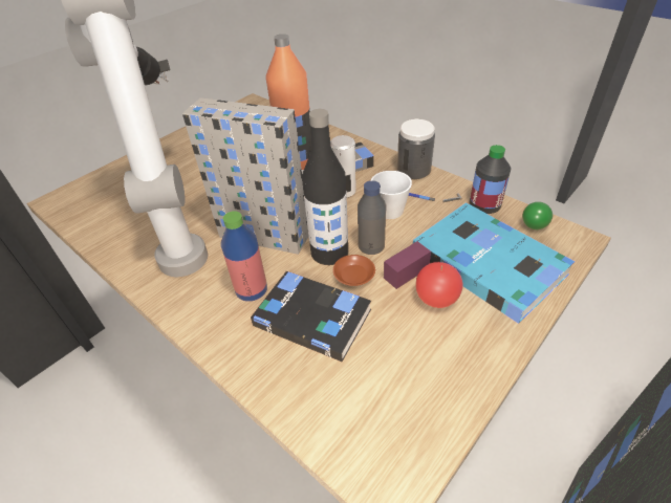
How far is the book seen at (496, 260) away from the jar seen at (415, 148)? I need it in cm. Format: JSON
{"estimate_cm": 32.6}

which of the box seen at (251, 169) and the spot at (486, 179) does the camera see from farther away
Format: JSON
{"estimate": "spot at (486, 179)"}

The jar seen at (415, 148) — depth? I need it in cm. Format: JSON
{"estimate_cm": 102.1}

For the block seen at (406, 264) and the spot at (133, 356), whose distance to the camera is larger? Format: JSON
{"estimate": "spot at (133, 356)"}

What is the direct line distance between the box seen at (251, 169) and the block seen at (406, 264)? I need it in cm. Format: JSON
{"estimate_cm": 32.3}

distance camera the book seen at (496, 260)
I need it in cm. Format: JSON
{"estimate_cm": 83.9}

